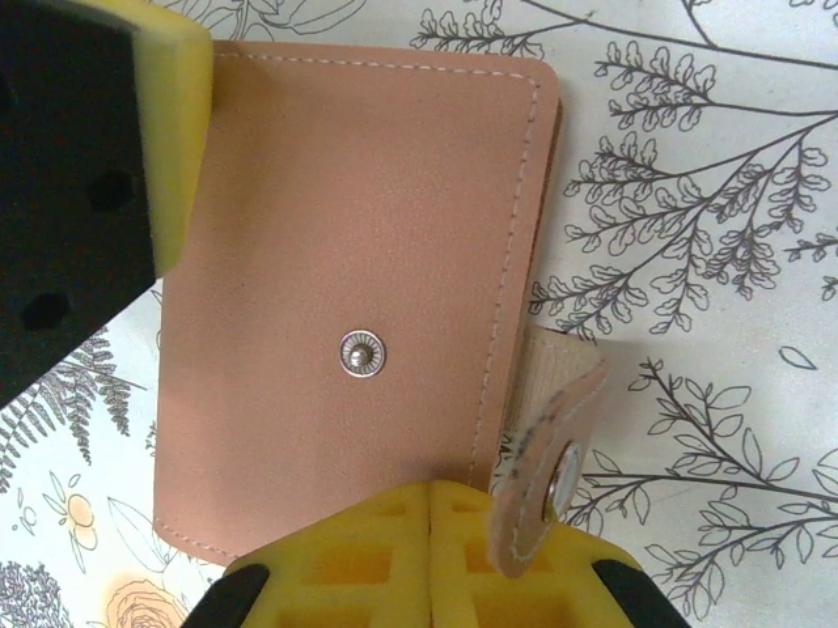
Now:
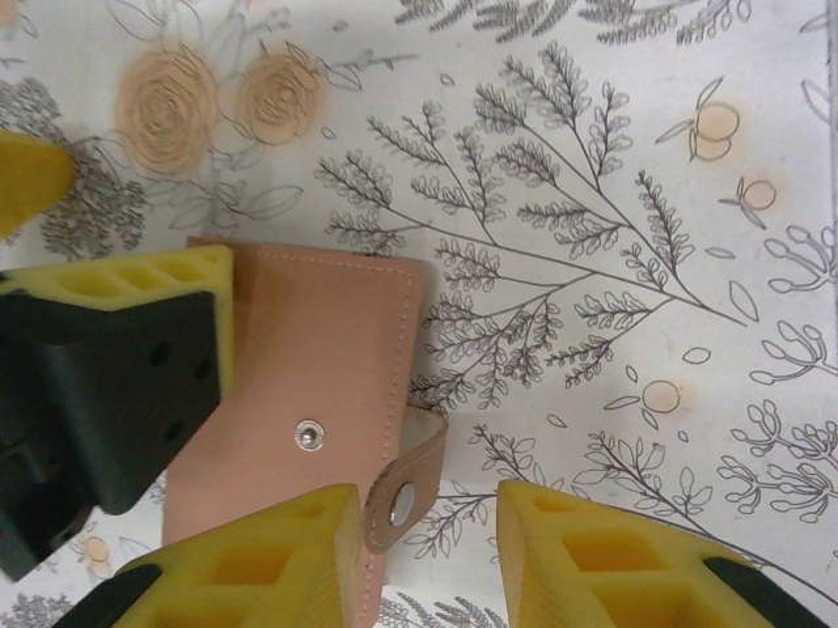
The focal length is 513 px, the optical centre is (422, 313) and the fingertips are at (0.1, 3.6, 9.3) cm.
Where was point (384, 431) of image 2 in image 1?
[484, 355]
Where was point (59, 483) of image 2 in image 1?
out of view
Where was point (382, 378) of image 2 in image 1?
[484, 262]
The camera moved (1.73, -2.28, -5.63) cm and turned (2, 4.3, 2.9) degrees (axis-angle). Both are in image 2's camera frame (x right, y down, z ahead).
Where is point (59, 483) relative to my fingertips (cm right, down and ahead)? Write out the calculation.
Match in image 1: out of view, so can't triangulate
Depth ≈ 11.1 cm
Right of the camera = (x - centre x) · depth / focal length = (59 - 422) · 11.1 / 513 = -7.9 cm
Down from the camera = (y - centre y) · depth / focal length = (483 - 313) · 11.1 / 513 = 3.7 cm
From the fingertips = (right, down, depth) - fingertips = (-7.9, 3.7, 11.1) - (0.1, 3.6, 9.3) = (-8.0, 0.1, 1.8) cm
Between the fingers? no
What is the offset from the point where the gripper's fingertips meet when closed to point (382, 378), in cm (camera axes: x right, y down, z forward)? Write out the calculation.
Match in image 1: (484, 262)
Lens distortion: small
Without the rotation = (484, 262) rotated by (-2, -4.3, -2.9) degrees = (443, 278)
Shift in y = 278 - 378 = -100 px
Pixels from centre = 278 - 313 = -35 px
Depth = (focal length · move down - pixels from centre · move ahead) / shift = (513 · (-2.28) - (-35) · (-5.63)) / (-100) = (-1169.64 - 197.05) / (-100) = -1366.69 / (-100) = 13.7 cm
Right of the camera = (x - centre x) · depth / focal length = (382 - 422) · 13.7 / 513 = -1.1 cm
Down from the camera = (y - centre y) · depth / focal length = (378 - 313) · 13.7 / 513 = 1.7 cm
From the fingertips = (right, down, depth) - fingertips = (-1.1, 1.7, 13.7) - (0.1, 3.6, 9.3) = (-1.2, -1.9, 4.4) cm
Between the fingers? no
